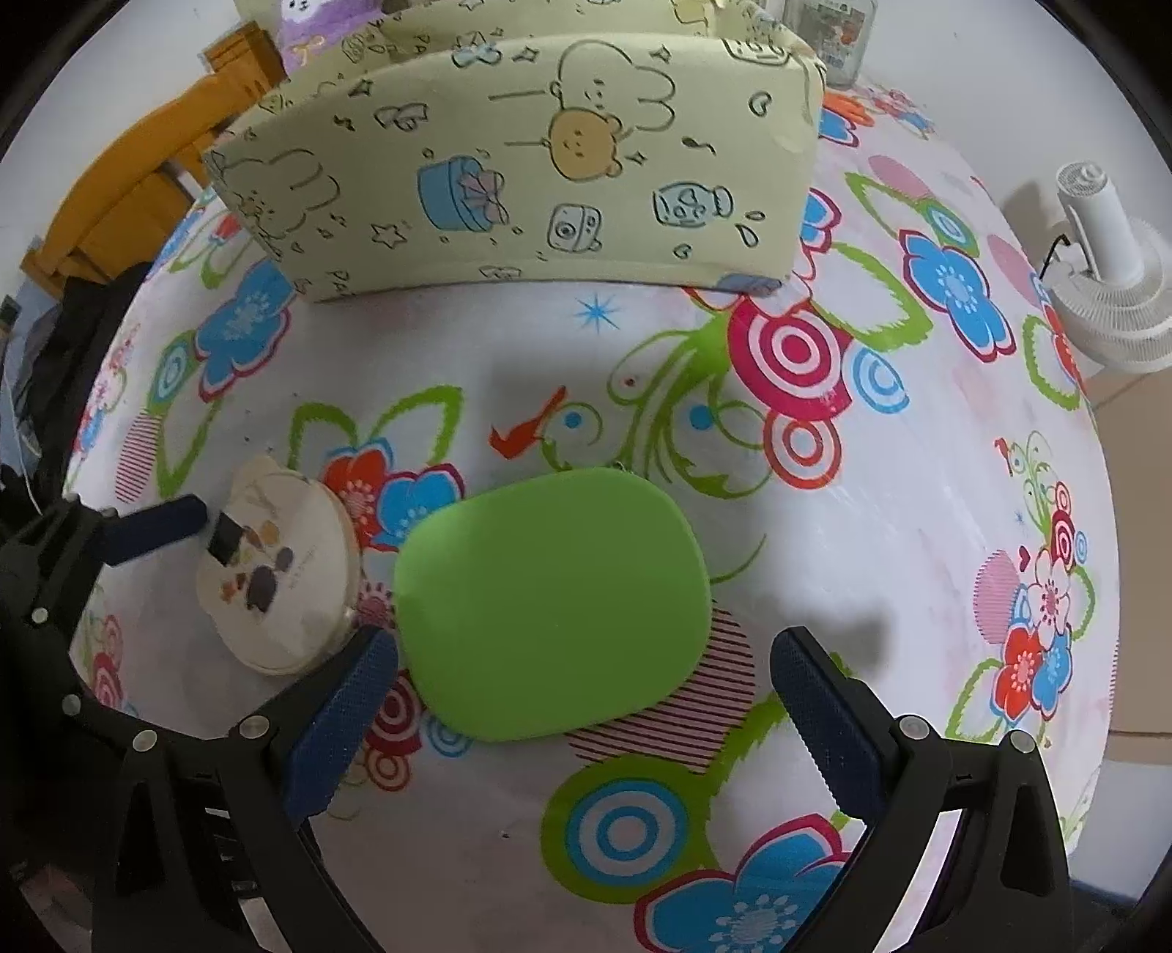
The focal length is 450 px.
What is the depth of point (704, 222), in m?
0.114
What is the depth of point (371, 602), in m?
0.133
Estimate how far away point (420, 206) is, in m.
0.115
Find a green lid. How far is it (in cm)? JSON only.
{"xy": [555, 603], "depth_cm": 12.2}
